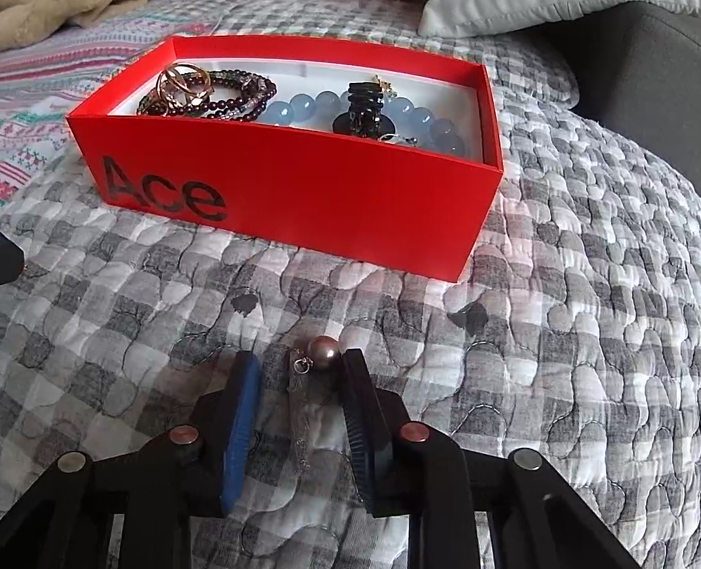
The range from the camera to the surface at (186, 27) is 38 cm.
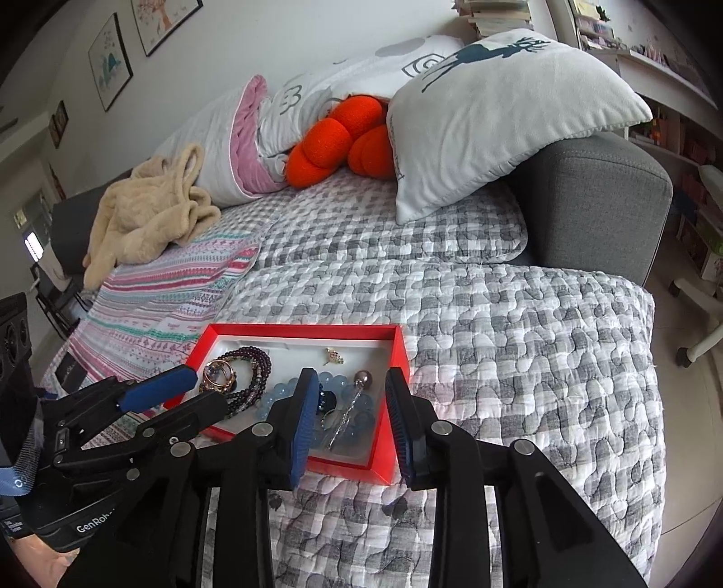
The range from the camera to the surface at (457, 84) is 26 cm.
